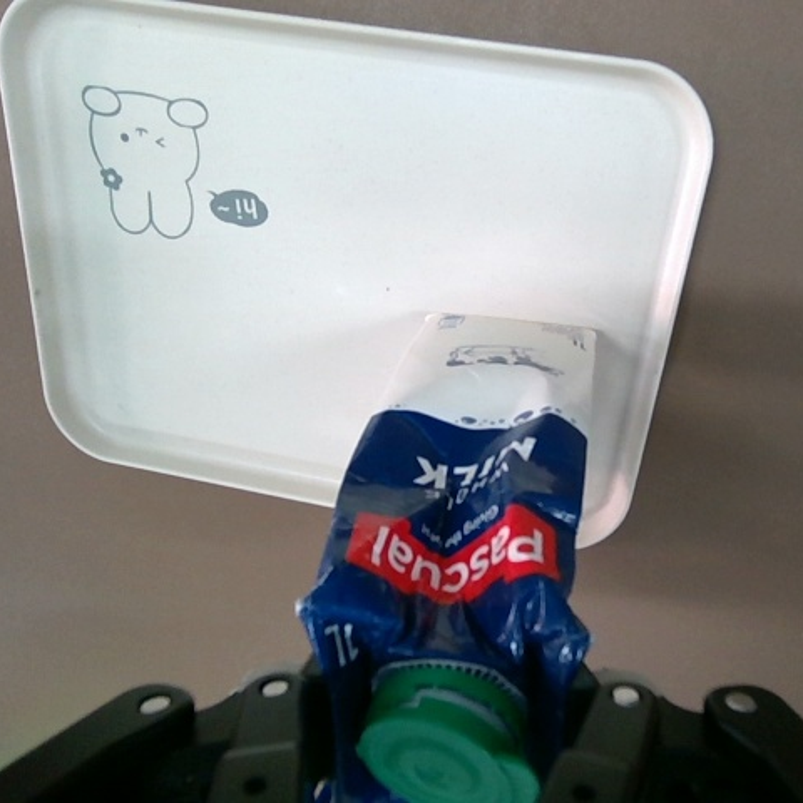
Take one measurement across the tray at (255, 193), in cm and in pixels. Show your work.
True size: about 31.3 cm
Edges: (20, 218), (674, 312)
Size in the image = sqrt((674 - 20)^2 + (312 - 218)^2) = 661 px
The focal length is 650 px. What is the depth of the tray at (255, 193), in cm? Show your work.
Depth = focal length * true size / size in the image = 650 * 31.3 / 661 = 30.8 cm
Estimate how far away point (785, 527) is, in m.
0.318
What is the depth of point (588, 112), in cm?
26.3
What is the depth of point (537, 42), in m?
0.259
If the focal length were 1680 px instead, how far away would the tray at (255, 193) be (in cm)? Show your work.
Depth = focal length * true size / size in the image = 1680 * 31.3 / 661 = 79.6 cm
